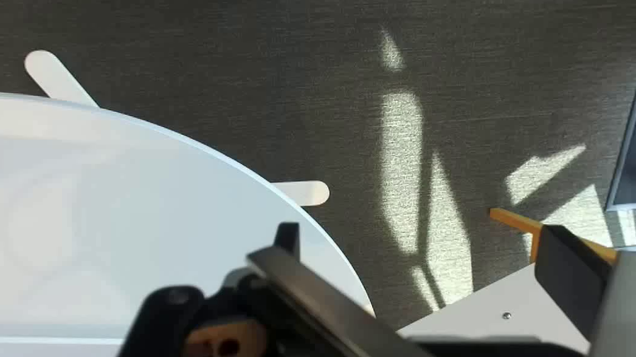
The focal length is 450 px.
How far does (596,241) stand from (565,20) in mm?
658

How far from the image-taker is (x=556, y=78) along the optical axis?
1.06 m

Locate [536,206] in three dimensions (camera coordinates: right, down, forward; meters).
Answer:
(0.607, 0.077, 1.215)

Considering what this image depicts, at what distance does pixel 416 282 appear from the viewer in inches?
50.34

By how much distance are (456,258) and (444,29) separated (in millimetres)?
638

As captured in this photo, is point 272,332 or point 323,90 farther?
point 323,90

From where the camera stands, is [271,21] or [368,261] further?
[368,261]

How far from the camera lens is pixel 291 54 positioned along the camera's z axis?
98.0cm

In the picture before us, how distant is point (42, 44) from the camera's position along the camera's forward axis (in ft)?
3.03

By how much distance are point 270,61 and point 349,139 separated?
0.27 meters

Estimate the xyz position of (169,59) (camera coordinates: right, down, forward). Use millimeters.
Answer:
(-313, -251, 955)

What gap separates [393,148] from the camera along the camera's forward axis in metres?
1.11

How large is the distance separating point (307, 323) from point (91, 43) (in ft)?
3.30

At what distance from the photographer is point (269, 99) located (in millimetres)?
1016

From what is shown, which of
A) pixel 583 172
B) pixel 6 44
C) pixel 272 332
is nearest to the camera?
pixel 272 332

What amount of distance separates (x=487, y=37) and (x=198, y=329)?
1.06 metres

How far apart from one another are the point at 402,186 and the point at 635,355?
1.09m

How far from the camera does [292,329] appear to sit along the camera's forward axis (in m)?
0.09

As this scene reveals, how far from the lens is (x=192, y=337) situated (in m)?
0.10

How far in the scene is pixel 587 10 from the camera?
1003 mm

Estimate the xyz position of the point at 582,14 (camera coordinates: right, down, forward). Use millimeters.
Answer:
(612, -381, 1006)

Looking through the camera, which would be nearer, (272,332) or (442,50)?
(272,332)

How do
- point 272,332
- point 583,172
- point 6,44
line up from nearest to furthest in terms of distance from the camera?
point 272,332, point 6,44, point 583,172
